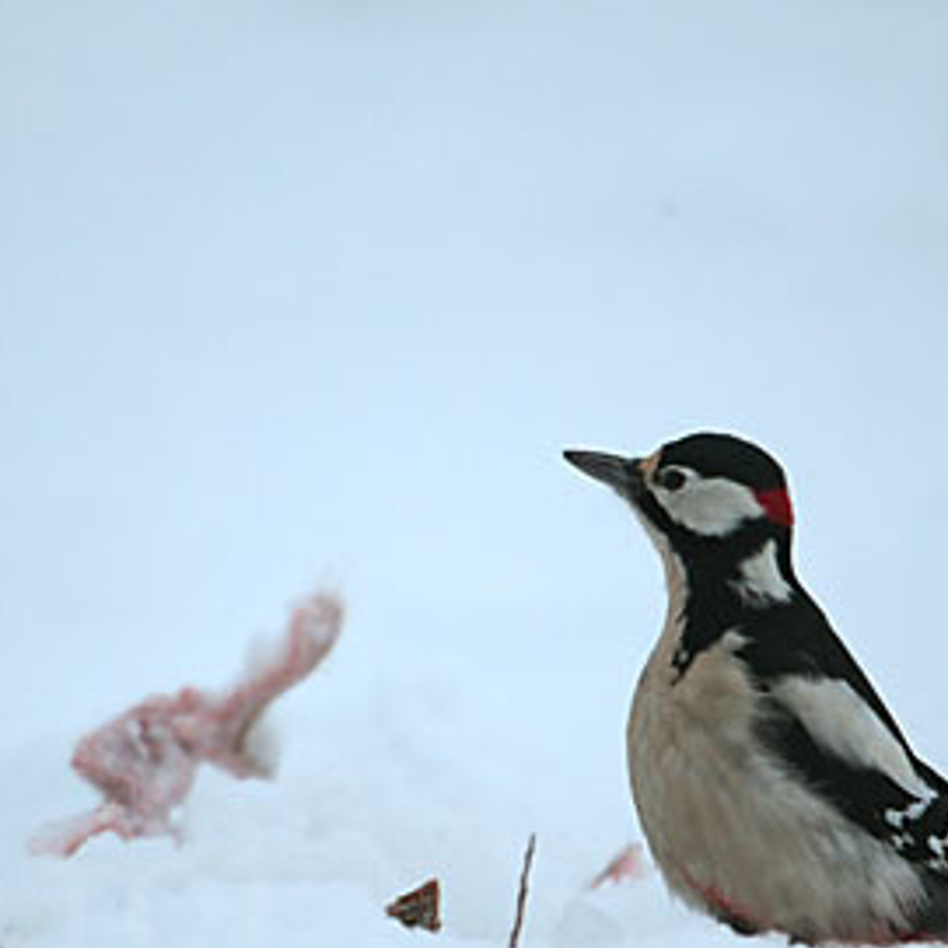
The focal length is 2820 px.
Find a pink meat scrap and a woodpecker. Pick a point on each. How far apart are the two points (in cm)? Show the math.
Pink meat scrap: at (187, 739), depth ≈ 83.1 cm
Woodpecker: at (792, 736), depth ≈ 73.1 cm
Gap across the image ≈ 16.7 cm
Depth gap = 83.1 - 73.1 = 10.0 cm
Total distance = √(gap across the image² + depth gap²) = √(16.7² + 10.0²) = 19.5 cm
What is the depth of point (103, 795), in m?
0.812
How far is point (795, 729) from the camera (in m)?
0.731
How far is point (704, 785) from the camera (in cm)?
73.3
